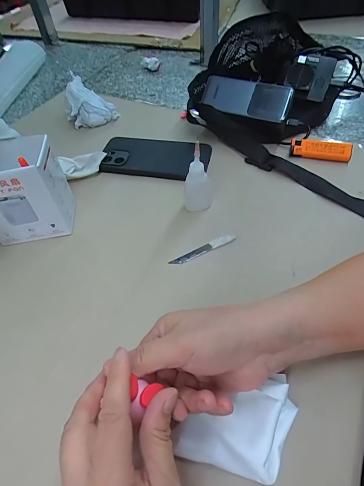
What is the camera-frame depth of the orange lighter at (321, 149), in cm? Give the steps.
Opposite edges: (290, 147), (351, 153)
Real size parallel to the image plane ≈ 8.6 cm
Size in pixels = √((351 - 290)² + (153 - 147)²) = 61 px
Focal length ≈ 300 px
Depth = focal length × real size / size in pixels = 300 × 8.6 / 61 = 42.3 cm
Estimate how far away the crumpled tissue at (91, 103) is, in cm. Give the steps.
Opposite edges: (70, 73), (119, 114)
Real size parallel to the image plane ≈ 11.3 cm
Size in pixels = √((119 - 70)² + (114 - 73)²) = 64 px
Depth = focal length × real size / size in pixels = 300 × 11.3 / 64 = 53.0 cm
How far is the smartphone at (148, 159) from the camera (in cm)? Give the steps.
Opposite edges: (103, 150), (210, 160)
Real size parallel to the image plane ≈ 15.9 cm
Size in pixels = √((210 - 103)² + (160 - 150)²) = 107 px
Depth = focal length × real size / size in pixels = 300 × 15.9 / 107 = 44.6 cm
